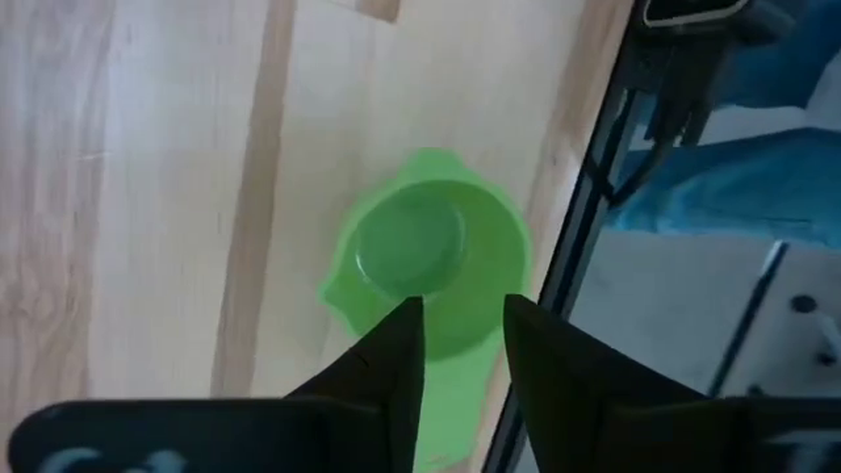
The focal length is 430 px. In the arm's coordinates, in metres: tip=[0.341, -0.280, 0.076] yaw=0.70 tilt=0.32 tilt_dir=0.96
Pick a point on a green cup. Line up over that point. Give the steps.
Green cup: pixel (427, 256)
Going straight down, the gripper lands at: (393, 240)
Gap right in the image ≈ 0.015 m
Gap up in the image ≈ -0.009 m
Image right, in the arm's axes = (cos(yaw), sin(yaw)) = (cos(0.70), sin(0.70)) = (0.765, 0.644)
Image up, in the arm's axes = (-sin(yaw), cos(yaw)) = (-0.644, 0.765)
Move = gap right · image right + gap up · image up = 0.015 · (0.765, 0.644) + (-0.009) · (-0.644, 0.765) = (0.017, 0.003) m
Target = tip + move = (0.341, -0.280) + (0.017, 0.003) = (0.358, -0.277) m
Distance to move = √(0.017² + 0.003²) = 0.017 m
Lined up before the move (within 0.02 m)? 0.017 < 0.02, so yes
